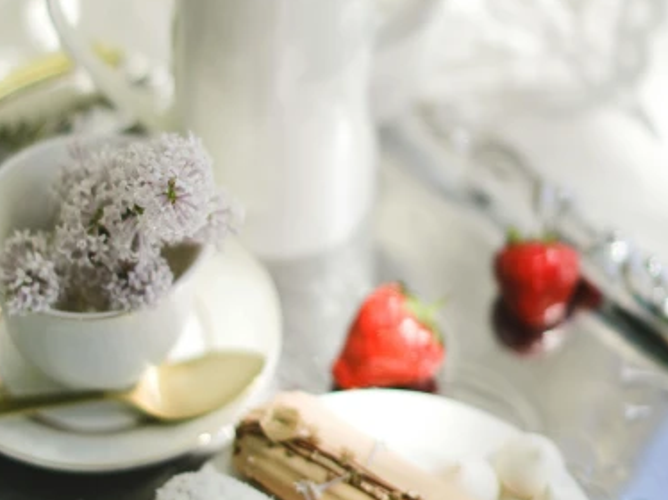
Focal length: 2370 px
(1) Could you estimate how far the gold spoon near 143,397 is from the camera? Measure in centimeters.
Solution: The gold spoon near 143,397 sits about 92.7 cm away.
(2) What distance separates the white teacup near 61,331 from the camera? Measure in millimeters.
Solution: Depth: 880 mm.
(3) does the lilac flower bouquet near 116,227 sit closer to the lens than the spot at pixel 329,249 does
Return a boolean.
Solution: True
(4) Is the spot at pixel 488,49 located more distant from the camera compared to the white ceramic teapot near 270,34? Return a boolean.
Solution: True
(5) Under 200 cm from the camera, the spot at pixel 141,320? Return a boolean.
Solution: True
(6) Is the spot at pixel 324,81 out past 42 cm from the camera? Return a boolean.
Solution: True
